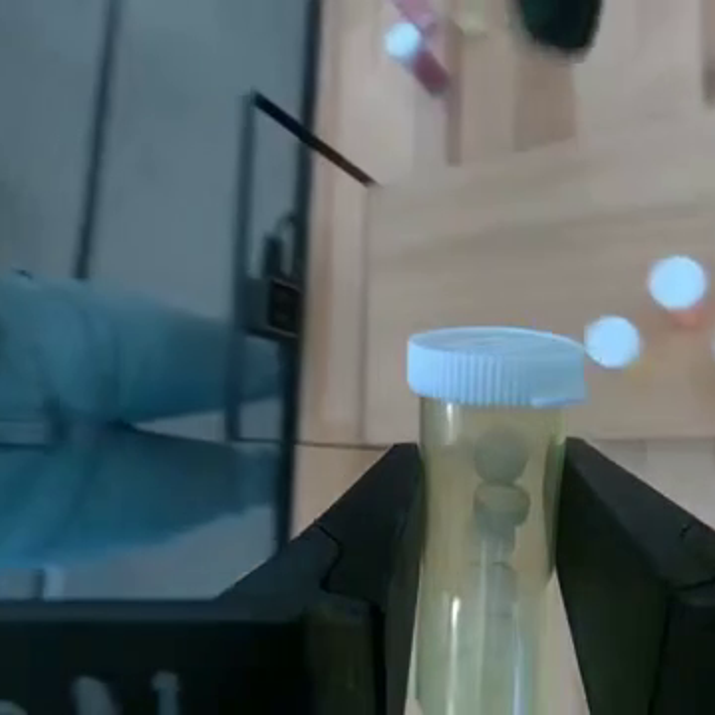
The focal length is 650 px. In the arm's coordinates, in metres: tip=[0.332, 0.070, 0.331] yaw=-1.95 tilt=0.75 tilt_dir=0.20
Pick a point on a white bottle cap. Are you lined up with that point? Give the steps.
White bottle cap: at (477, 366)
Going straight down, the gripper lands at: (473, 470)
Gap right in the picture: about 0.008 m
Gap up in the picture: about 0.013 m
Picture right, in the arm's axes = (cos(yaw), sin(yaw)) = (cos(-1.95), sin(-1.95)) = (-0.370, -0.929)
Picture up, in the arm's axes = (-sin(yaw), cos(yaw)) = (0.929, -0.370)
Move = gap right * picture right + gap up * picture up = 0.008 * (-0.370, -0.929) + 0.013 * (0.929, -0.370) = (0.009, -0.012) m
Target = tip + move = (0.332, 0.070) + (0.009, -0.012) = (0.341, 0.058) m
Length of the move = sqrt(0.009^2 + (-0.012)^2) = 0.015 m
Lined up (within 0.02 m)? 0.015 < 0.02, so yes
